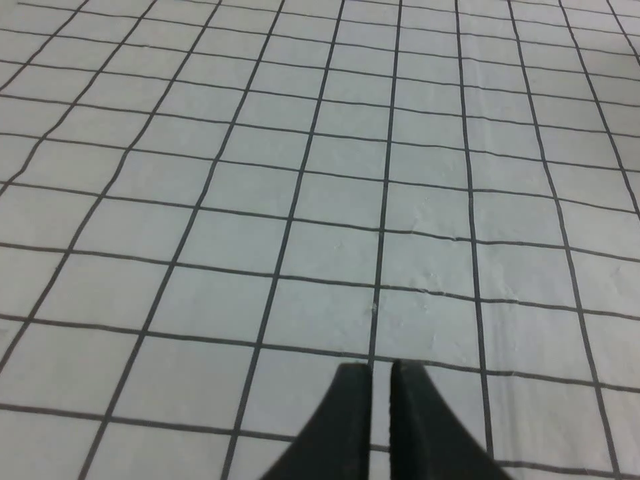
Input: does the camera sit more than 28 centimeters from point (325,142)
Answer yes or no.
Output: Yes.
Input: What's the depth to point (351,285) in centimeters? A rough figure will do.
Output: Maybe 29 centimeters.
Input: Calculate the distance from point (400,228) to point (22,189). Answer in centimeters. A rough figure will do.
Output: I get 20 centimeters.
